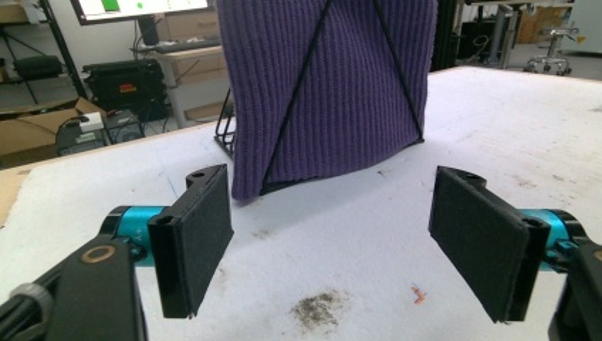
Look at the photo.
Is it the case that the spot at (x=259, y=33) lies farther from the camera than the spot at (x=521, y=185)? Answer in JSON.
=> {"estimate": false}
What's the distance between the spot at (x=269, y=135) and the spot at (x=259, y=33) in cm? Answer in JSON.
=> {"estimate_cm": 7.1}
How far from the camera would you say the spot at (x=269, y=135) is in cm? Answer in JSON.
=> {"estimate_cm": 23.3}
